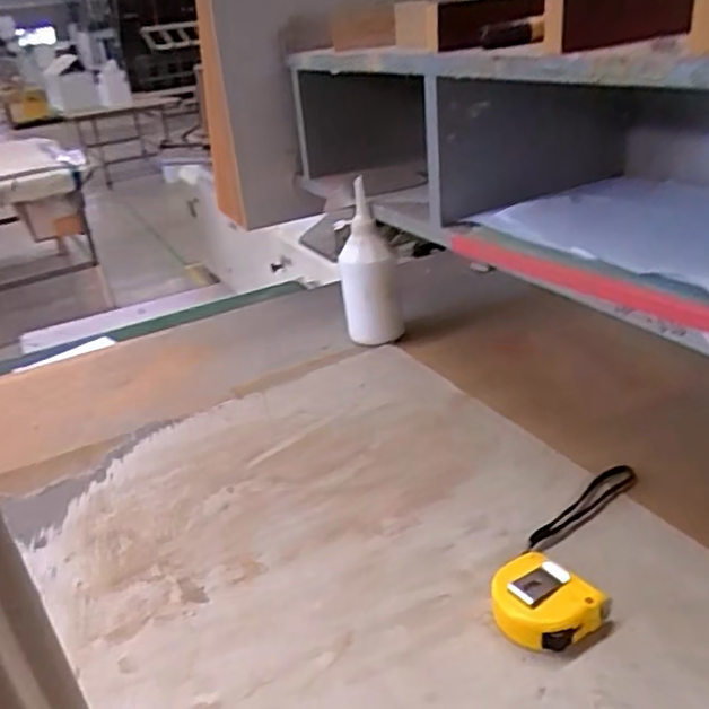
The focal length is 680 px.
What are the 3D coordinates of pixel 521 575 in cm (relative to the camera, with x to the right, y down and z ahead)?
(10.9, 14.5, 44.5)

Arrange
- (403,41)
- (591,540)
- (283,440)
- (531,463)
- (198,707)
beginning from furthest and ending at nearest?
(403,41), (283,440), (531,463), (591,540), (198,707)

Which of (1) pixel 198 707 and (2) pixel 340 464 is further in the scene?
(2) pixel 340 464

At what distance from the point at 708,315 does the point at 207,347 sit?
66.2 centimetres

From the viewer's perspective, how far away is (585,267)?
519 mm

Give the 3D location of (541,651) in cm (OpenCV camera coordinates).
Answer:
(11.5, 18.4, 41.8)

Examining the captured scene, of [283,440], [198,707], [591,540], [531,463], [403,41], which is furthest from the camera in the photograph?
[403,41]

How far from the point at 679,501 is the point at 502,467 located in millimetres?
142

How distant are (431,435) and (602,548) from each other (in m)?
0.197

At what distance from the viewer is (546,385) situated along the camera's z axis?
0.727 m

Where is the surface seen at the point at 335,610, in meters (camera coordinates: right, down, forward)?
(-0.013, 0.178, 0.472)

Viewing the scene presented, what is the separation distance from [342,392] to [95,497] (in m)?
0.277

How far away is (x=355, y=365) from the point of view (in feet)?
2.672

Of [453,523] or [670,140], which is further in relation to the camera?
[670,140]

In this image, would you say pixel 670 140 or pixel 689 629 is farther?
pixel 670 140

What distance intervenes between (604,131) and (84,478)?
0.651 meters

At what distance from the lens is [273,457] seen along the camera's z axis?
653 mm

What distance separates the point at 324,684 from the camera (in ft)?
1.379

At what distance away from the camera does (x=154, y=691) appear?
1.381 ft

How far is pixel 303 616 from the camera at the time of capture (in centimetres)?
47.0

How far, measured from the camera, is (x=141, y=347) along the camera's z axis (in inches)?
37.75

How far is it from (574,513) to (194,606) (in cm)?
29.3

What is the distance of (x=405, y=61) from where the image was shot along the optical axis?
0.666m
